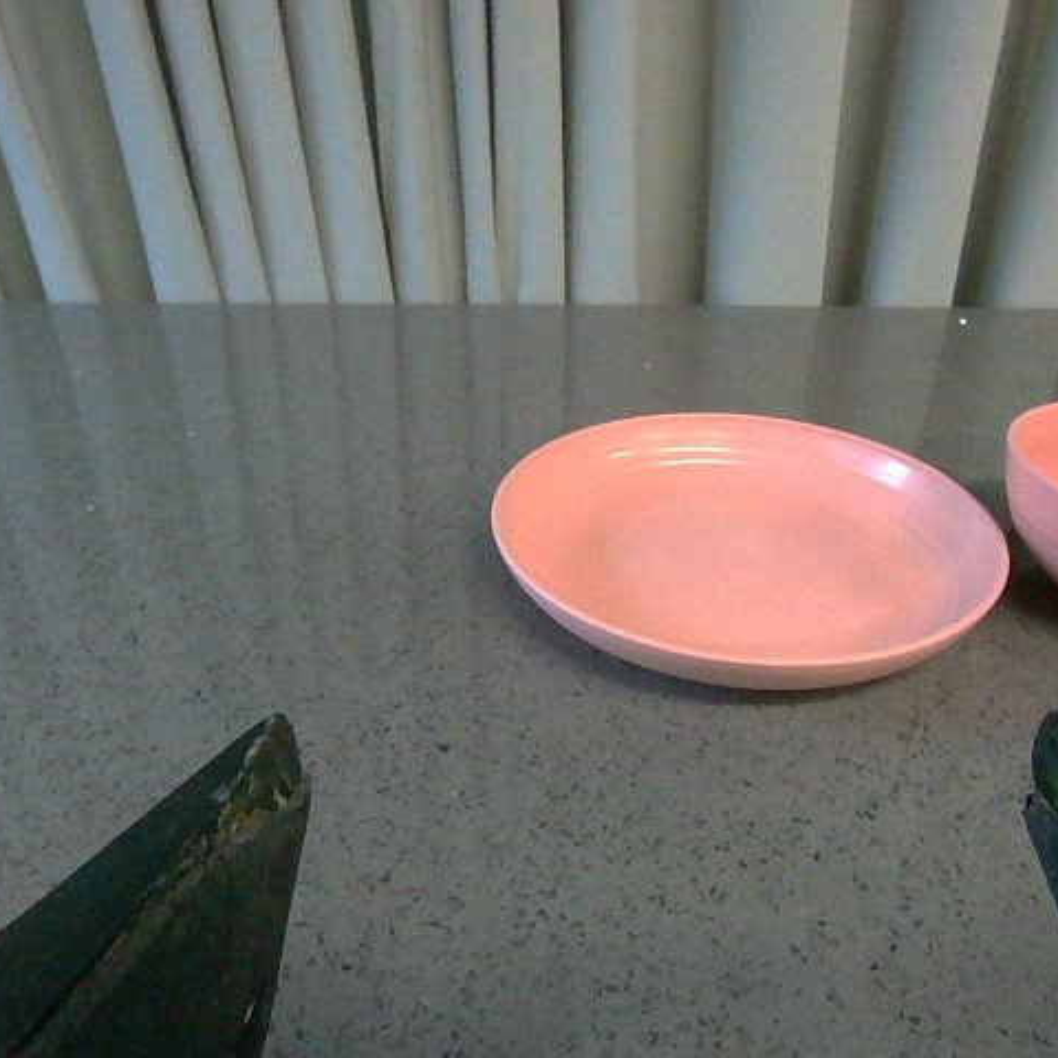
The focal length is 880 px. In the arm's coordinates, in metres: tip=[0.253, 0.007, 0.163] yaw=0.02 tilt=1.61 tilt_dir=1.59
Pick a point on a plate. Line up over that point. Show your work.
Plate: pixel (746, 554)
Going straight down, the gripper lands: below the picture
Error right in the picture ≈ 0.067 m
Error up in the picture ≈ 0.235 m
Picture right, in the arm's axes = (cos(yaw), sin(yaw)) = (cos(0.02), sin(0.02)) = (1.000, 0.020)
Picture up, in the arm's axes = (-sin(yaw), cos(yaw)) = (-0.020, 1.000)
Move = error right × picture right + error up × picture up = 0.067 × (1.000, 0.020) + 0.235 × (-0.020, 1.000) = (0.062, 0.236) m
New position = tip + move = (0.253, 0.007) + (0.062, 0.236) = (0.315, 0.243) m
Distance to move = √(0.062² + 0.236²) = 0.244 m
Already lined up (within 0.02 m)? 0.244 ≥ 0.02, so no
